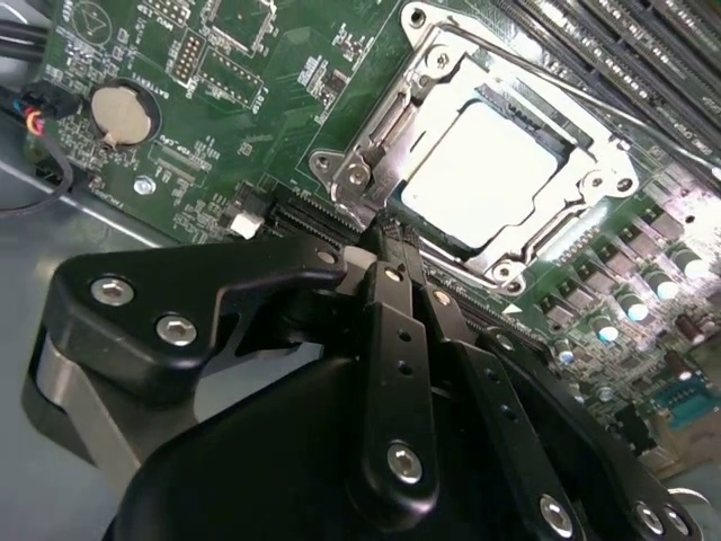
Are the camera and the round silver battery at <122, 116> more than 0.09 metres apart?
Yes.
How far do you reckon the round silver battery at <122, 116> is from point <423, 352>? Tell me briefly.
Straight line: 0.130 metres.
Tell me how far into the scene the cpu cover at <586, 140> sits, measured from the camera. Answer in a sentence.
I'd estimate 0.152 metres.
